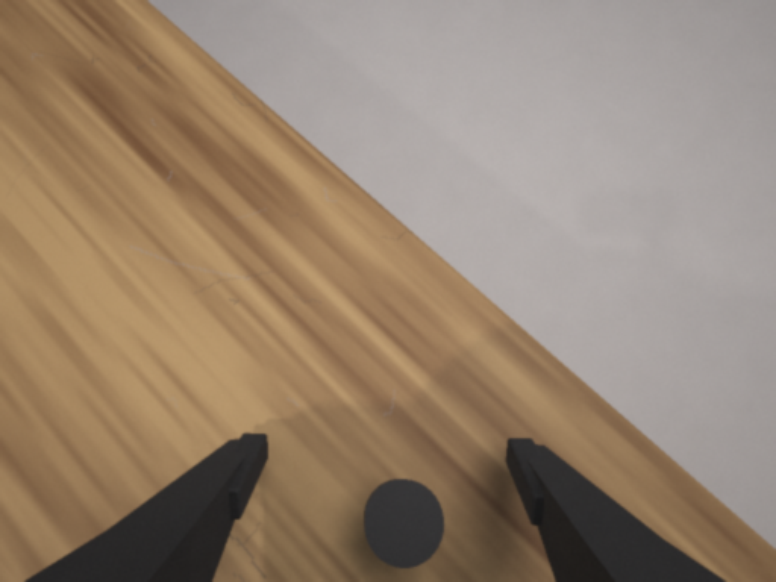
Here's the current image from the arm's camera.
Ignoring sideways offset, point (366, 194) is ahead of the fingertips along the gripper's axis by five centimetres.
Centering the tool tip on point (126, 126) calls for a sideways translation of nine centimetres to the left.
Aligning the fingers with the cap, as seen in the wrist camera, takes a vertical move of one centimetre down.
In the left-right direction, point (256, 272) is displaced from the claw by four centimetres to the left.
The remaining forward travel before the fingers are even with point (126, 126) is six centimetres.
